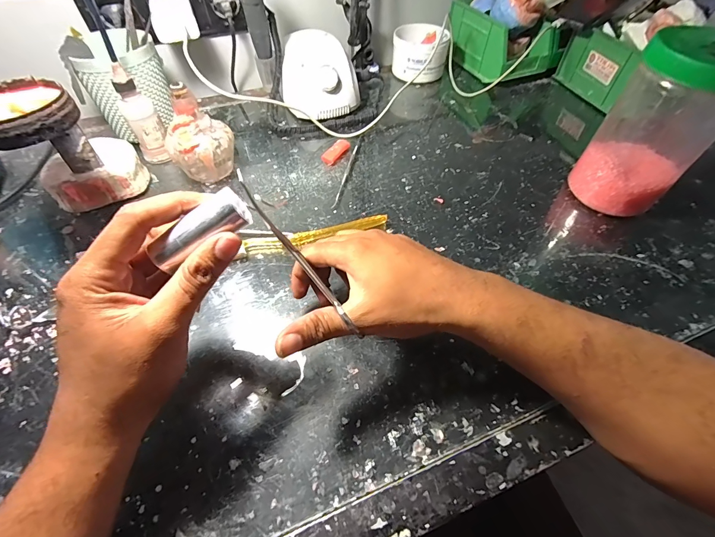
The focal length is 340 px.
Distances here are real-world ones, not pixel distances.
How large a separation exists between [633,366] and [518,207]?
231 millimetres

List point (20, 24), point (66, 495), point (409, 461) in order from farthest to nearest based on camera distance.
1. point (20, 24)
2. point (409, 461)
3. point (66, 495)

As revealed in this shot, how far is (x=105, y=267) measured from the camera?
0.180 m

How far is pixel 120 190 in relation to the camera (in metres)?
0.391

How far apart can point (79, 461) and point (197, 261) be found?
0.113 m

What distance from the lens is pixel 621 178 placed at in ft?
1.181

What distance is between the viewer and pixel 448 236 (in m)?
0.372

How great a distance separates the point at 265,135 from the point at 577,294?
1.426ft

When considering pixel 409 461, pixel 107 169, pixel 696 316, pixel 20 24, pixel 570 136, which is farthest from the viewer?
pixel 570 136

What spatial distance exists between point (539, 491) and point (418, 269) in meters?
0.457

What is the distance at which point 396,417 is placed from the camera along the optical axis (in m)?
0.259

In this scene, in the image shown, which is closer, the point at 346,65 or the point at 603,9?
the point at 346,65

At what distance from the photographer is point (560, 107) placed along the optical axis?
1.976 ft

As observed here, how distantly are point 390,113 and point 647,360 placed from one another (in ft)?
1.801

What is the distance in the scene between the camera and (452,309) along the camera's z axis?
22.8cm

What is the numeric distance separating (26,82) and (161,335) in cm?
28.2

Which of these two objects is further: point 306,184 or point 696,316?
point 306,184

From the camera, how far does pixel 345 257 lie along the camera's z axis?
0.244 m

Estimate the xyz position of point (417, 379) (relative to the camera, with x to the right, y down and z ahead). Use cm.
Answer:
(4.9, 8.9, 27.7)

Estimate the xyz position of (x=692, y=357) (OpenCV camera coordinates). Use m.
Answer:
(0.213, 0.057, 0.219)

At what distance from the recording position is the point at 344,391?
27.1 centimetres

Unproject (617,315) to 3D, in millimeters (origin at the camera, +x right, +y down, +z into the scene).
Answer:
(239, 43, 315)

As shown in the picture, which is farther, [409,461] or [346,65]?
[346,65]
